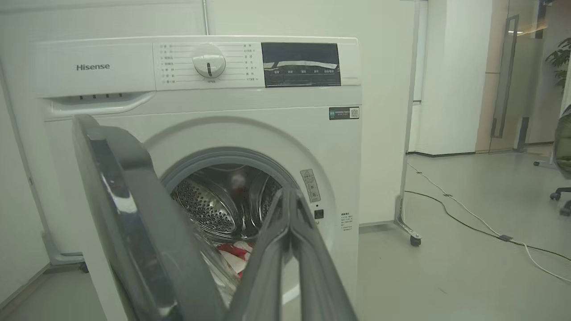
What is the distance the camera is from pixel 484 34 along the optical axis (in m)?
2.491

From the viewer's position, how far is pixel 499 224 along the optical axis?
4.093 ft

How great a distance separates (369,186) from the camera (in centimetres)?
112.9

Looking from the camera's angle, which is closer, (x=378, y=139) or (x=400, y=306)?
(x=400, y=306)

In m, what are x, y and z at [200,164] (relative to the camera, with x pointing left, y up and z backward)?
(0.171, 0.014, -0.434)

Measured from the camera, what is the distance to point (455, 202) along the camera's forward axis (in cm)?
156.4

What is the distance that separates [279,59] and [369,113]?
0.741 m

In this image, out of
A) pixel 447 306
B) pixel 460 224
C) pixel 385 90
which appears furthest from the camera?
pixel 460 224

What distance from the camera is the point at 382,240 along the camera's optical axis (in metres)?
1.159

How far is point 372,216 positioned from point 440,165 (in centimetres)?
198.8

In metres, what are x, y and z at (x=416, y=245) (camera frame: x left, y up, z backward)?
(-0.661, -0.380, -1.100)

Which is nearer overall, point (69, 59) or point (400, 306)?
point (69, 59)

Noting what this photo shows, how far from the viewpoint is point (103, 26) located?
76.7 cm

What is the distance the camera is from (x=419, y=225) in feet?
4.261

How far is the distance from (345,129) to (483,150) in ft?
11.754

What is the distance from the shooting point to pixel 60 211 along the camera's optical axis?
0.910 m

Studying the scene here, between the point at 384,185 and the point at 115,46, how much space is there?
1.160 m

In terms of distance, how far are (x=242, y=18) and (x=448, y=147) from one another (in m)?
3.077

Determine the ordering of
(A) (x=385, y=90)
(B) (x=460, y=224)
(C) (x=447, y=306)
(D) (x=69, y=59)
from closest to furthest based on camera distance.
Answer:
(D) (x=69, y=59) < (C) (x=447, y=306) < (A) (x=385, y=90) < (B) (x=460, y=224)

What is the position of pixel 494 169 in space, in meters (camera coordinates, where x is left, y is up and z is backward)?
(-2.282, 0.018, -2.323)

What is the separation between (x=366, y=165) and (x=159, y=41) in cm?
97.4

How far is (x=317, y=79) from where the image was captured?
411mm

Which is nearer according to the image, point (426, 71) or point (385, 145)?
point (385, 145)
